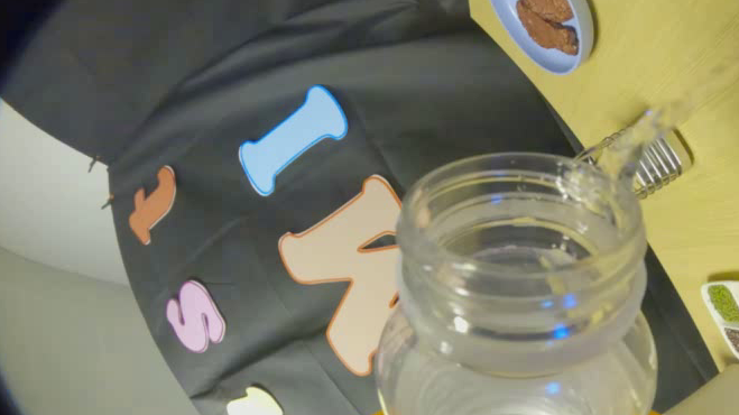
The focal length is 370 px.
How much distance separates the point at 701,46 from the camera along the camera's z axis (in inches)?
6.52

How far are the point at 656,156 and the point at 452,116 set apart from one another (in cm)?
47.6

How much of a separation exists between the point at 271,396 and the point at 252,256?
397 millimetres

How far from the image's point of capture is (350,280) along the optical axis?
747mm

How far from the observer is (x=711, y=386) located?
258mm

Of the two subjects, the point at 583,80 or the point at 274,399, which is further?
the point at 274,399

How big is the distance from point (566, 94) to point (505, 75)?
0.841ft

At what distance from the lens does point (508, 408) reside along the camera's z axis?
6.9cm

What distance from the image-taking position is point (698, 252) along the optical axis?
0.981 ft

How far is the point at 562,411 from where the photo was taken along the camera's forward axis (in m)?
0.064

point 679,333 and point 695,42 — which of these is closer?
point 695,42

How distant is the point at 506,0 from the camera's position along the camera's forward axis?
38.8 centimetres

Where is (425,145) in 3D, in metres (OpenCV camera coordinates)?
(0.106, -0.143, 0.728)

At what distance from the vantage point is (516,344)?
0.207 ft

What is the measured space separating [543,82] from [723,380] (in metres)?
0.577

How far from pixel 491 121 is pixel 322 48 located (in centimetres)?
51.1

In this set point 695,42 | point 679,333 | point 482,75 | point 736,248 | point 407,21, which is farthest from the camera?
point 407,21

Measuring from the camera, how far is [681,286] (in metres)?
0.373

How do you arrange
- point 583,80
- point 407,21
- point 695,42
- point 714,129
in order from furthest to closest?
point 407,21 > point 583,80 > point 714,129 > point 695,42

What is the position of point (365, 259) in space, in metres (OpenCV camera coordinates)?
(-0.011, 0.118, 0.740)

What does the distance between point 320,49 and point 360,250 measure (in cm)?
59.1

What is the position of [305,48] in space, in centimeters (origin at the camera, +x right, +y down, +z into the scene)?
(-21.3, -47.6, 89.9)
